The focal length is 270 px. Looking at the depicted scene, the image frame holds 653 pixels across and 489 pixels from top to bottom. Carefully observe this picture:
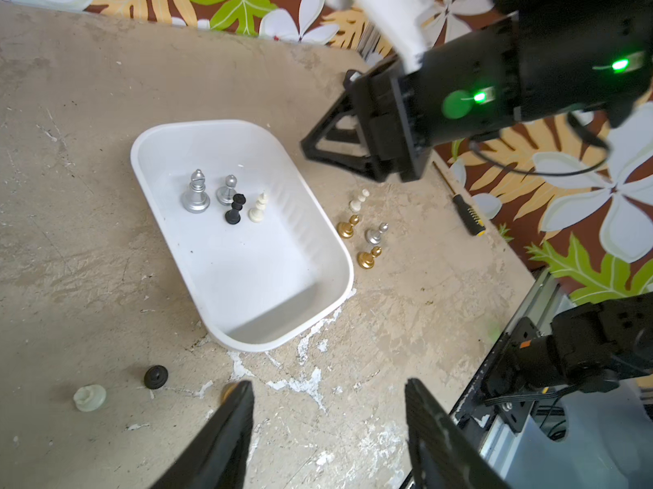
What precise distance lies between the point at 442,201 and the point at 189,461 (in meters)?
0.605

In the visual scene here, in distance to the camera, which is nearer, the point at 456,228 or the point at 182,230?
the point at 182,230

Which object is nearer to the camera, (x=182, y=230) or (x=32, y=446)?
(x=32, y=446)

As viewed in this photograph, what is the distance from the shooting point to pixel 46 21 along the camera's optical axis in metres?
0.369

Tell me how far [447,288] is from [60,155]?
21.16 inches

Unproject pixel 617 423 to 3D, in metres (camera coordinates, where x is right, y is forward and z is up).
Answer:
(0.521, 0.483, -0.300)

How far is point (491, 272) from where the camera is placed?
1.758ft

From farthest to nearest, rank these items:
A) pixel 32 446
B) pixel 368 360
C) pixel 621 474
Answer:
pixel 621 474 > pixel 368 360 > pixel 32 446

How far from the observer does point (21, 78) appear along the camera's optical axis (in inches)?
12.48

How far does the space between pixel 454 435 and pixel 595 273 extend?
0.735m

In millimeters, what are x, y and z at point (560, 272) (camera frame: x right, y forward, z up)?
(537, 617, -59)

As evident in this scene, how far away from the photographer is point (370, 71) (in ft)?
0.568

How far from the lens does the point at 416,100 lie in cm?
17.1

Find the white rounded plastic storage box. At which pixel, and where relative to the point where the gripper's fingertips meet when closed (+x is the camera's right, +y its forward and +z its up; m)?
[258, 271], offset (-0.082, 0.231, 0.020)

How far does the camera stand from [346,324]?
34.7 centimetres

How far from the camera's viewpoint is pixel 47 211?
10.55 inches

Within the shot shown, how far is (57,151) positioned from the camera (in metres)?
0.297

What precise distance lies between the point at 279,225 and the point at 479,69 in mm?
274
